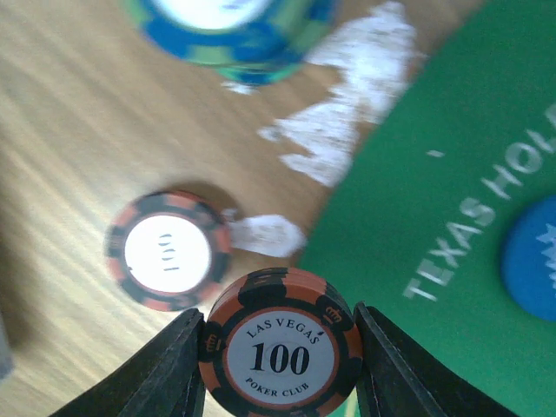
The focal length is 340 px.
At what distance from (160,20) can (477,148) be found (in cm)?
10.6

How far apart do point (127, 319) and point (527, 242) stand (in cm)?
14.9

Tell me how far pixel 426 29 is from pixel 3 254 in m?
0.167

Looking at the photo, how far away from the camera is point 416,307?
0.126 metres

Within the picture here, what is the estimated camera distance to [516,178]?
0.391 ft

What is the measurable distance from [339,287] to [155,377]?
0.252ft

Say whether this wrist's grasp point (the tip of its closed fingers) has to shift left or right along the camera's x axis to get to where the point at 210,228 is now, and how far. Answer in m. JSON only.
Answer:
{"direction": "left", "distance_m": 0.022}

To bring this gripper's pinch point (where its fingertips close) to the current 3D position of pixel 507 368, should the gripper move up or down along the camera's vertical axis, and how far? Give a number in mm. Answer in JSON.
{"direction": "down", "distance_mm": 29}

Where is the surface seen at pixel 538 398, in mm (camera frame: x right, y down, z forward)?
(103, 75, 135)

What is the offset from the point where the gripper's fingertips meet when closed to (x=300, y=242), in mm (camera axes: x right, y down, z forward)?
(7, -21, 28)

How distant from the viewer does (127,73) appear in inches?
4.42

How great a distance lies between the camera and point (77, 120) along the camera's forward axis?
0.375 feet

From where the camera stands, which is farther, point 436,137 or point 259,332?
point 436,137

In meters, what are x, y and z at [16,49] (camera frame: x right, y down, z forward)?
(-0.086, -0.053, 0.110)

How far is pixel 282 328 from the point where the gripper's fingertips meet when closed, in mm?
14

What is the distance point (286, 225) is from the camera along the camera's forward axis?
0.401ft

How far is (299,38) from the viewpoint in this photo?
8.1 cm

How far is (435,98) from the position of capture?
4.49 inches

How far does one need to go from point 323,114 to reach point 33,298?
0.410 feet

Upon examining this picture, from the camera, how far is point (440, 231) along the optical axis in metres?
0.122

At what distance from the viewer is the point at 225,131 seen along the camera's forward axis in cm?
11.6

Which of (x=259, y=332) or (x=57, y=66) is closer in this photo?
(x=259, y=332)

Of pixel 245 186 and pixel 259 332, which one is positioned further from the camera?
pixel 245 186

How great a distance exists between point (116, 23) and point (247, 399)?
120 millimetres

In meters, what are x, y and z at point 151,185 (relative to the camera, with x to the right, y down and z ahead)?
(-0.045, -0.009, 0.119)
